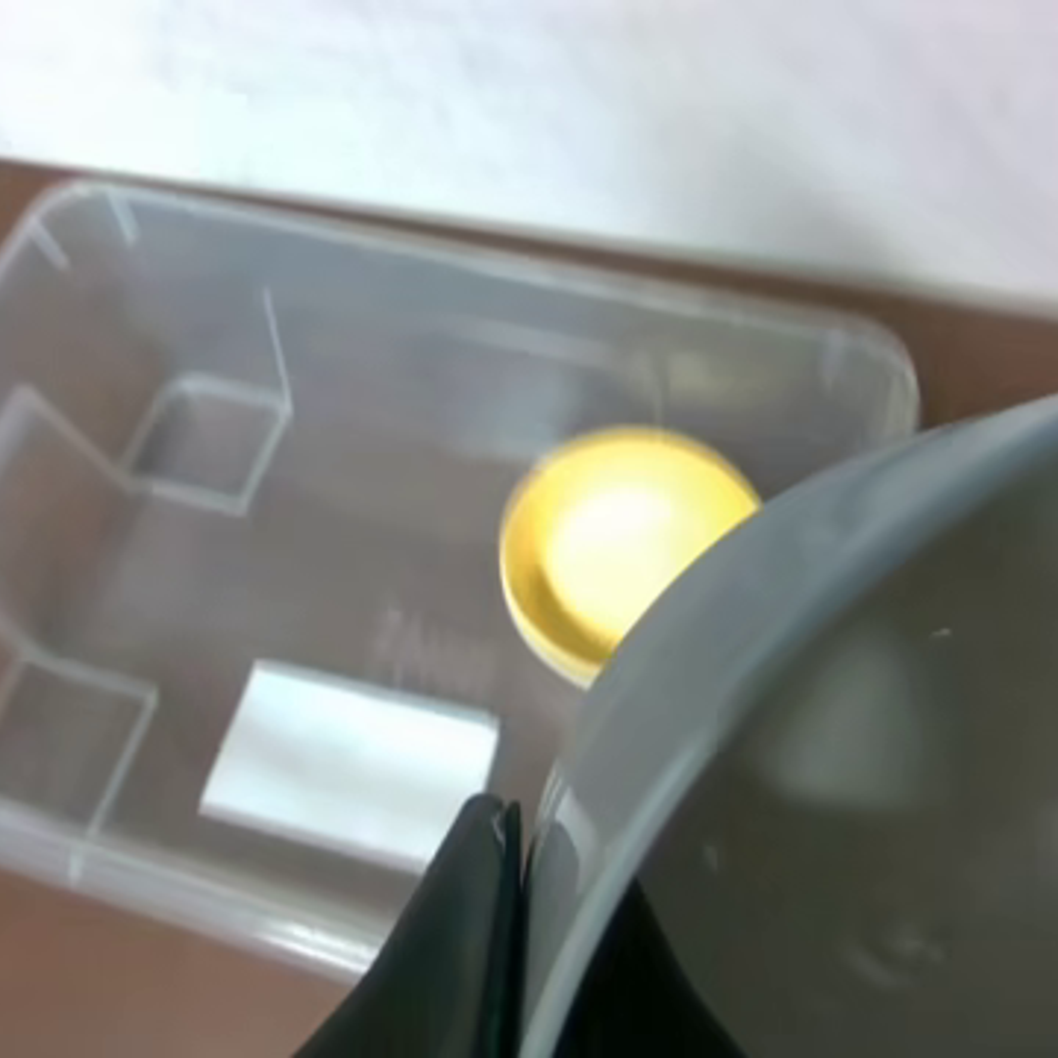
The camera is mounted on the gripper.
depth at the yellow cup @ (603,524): 0.436 m
